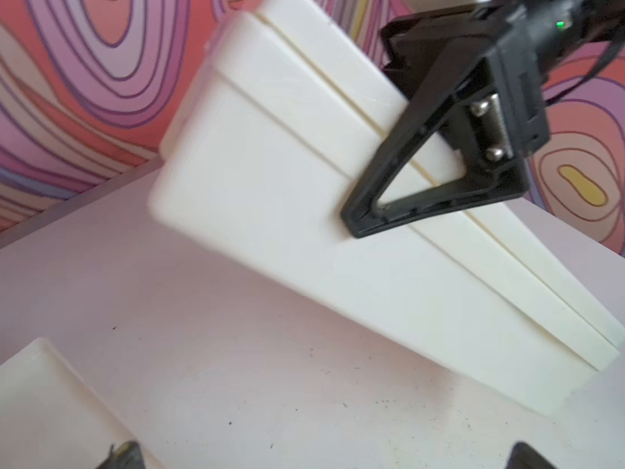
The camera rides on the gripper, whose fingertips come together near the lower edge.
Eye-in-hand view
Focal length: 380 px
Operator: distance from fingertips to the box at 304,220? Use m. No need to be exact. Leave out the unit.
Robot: 0.09
